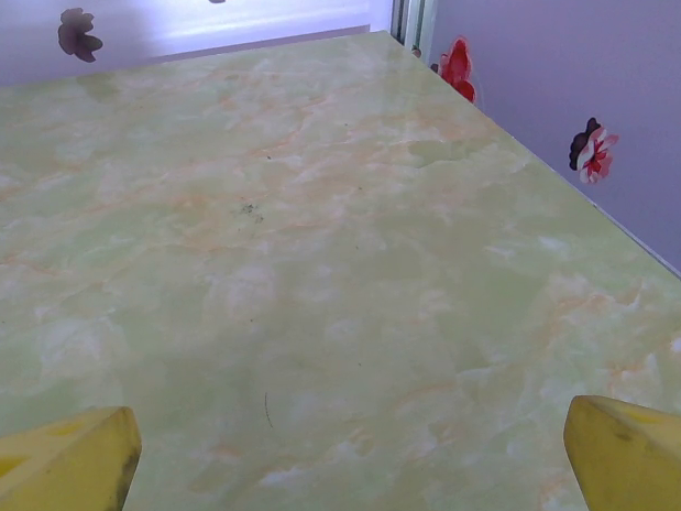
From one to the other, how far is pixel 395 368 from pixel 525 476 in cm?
5.9

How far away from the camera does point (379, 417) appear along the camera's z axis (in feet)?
0.533

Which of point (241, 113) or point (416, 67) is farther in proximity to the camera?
point (416, 67)

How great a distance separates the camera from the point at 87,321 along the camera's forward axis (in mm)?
192

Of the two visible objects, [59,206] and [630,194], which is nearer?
[59,206]

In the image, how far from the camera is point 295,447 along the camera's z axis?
0.155 meters

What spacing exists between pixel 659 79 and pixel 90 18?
1.402ft

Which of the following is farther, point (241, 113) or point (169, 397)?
point (241, 113)

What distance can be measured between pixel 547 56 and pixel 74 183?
348mm

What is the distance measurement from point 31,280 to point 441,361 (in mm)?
198

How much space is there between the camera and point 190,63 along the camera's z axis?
0.375 m

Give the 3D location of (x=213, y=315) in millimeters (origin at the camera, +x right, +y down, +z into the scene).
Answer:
(-57, 27, 194)

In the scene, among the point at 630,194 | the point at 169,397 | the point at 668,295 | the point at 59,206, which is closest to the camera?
the point at 169,397

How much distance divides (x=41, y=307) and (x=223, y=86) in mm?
224

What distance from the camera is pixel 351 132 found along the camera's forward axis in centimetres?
29.9

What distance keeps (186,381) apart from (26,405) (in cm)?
6.1

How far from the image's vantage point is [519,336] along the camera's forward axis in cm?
18.7

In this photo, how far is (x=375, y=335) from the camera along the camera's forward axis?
18.7 cm

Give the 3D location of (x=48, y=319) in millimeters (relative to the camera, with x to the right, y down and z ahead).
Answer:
(-132, 29, 192)

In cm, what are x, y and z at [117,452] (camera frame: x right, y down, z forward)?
(-4.6, 4.0, 8.7)

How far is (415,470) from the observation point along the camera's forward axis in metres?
0.150

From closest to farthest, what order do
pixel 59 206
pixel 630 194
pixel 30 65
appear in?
pixel 59 206
pixel 630 194
pixel 30 65

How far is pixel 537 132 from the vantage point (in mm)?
358
